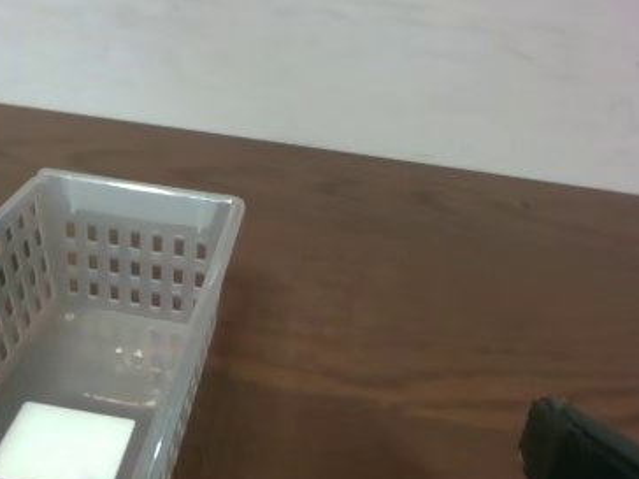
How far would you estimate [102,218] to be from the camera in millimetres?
360

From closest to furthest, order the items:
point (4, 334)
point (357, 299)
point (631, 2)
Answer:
point (4, 334), point (357, 299), point (631, 2)

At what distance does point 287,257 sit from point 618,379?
0.753 feet

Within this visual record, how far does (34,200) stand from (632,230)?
0.514 meters

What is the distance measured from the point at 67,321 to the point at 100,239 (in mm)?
63

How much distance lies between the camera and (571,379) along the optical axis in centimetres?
37.1

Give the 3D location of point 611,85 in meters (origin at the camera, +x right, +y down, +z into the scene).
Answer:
(0.276, -0.148, 0.574)

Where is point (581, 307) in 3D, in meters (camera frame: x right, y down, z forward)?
(0.189, 0.050, 0.440)

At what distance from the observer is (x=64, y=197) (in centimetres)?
35.6

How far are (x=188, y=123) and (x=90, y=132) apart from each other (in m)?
0.105

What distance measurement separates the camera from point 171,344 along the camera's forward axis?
13.15 inches

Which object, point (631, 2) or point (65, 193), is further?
point (631, 2)

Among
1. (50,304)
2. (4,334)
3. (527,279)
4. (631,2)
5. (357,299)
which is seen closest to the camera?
(4,334)

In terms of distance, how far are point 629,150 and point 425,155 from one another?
0.198 meters

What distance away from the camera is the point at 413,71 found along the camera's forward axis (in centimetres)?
57.3

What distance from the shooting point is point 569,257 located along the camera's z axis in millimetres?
500

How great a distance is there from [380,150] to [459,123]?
83 millimetres

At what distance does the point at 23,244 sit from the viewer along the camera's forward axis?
0.342 m

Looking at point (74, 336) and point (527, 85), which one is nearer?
point (74, 336)

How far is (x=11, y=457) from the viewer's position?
0.825 ft

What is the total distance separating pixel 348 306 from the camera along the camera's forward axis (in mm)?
397

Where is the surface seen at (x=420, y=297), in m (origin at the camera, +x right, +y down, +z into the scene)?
(0.070, 0.041, 0.418)

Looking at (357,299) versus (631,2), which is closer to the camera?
(357,299)
